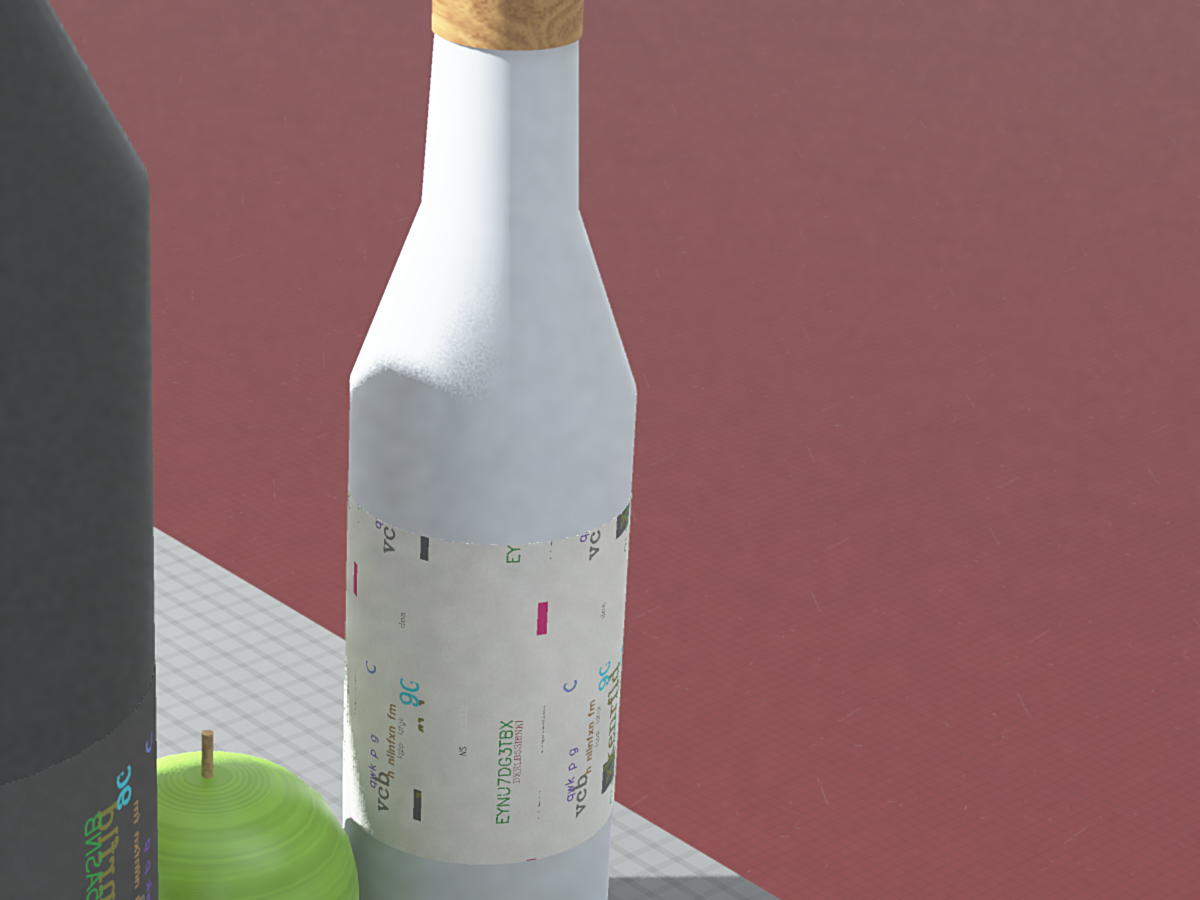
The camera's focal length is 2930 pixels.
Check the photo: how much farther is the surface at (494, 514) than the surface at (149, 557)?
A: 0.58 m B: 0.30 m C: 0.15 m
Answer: C
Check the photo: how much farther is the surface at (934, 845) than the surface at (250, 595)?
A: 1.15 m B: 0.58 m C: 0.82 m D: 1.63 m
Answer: D
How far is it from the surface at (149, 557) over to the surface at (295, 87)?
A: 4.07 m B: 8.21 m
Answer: A
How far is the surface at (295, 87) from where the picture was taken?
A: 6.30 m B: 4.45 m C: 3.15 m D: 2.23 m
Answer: B
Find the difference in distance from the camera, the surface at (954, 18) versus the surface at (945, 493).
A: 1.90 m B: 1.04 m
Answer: A
